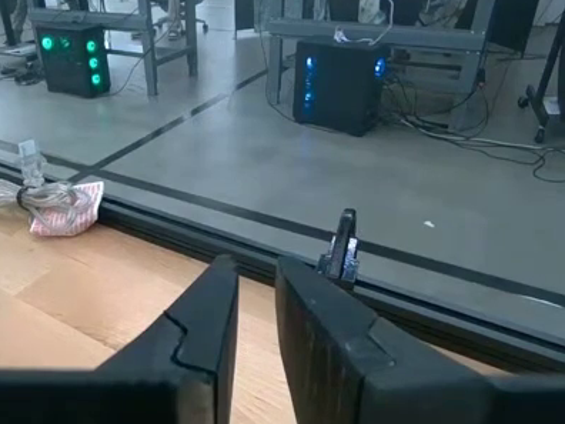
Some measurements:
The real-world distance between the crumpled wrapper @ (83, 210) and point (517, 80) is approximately 3.45 meters.
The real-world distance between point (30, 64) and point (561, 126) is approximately 3.54 meters.
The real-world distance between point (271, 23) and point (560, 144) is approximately 1.59 meters.
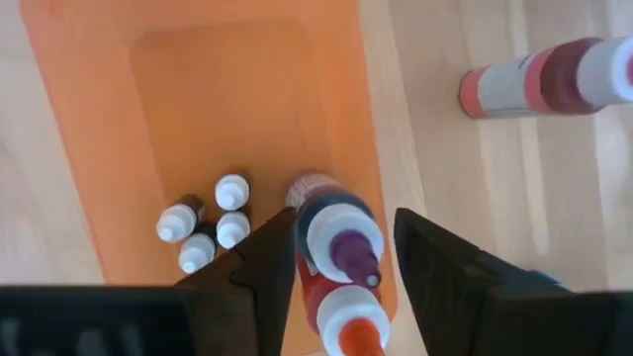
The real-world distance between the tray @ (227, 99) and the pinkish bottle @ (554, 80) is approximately 0.17 meters.
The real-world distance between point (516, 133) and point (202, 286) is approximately 0.24 meters.
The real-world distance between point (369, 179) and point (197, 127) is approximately 0.11 meters.
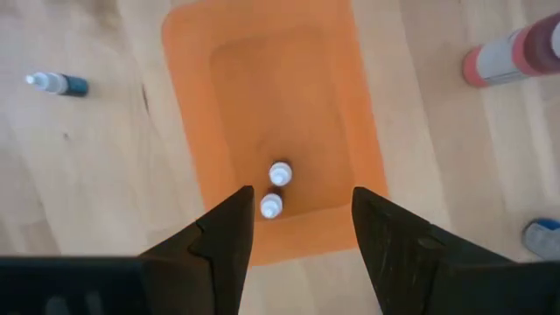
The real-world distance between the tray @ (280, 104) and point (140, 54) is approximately 0.14 meters.
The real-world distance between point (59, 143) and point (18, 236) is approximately 0.11 meters.
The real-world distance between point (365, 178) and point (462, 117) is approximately 0.10 meters.
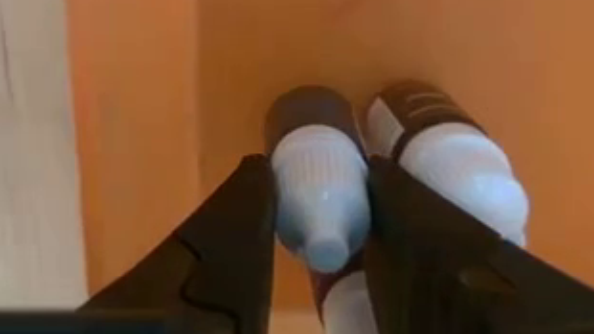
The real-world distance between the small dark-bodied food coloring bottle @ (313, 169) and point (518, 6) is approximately 0.06 meters.
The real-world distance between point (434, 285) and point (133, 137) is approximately 0.07 meters.
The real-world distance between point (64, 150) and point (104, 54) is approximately 0.02 meters.
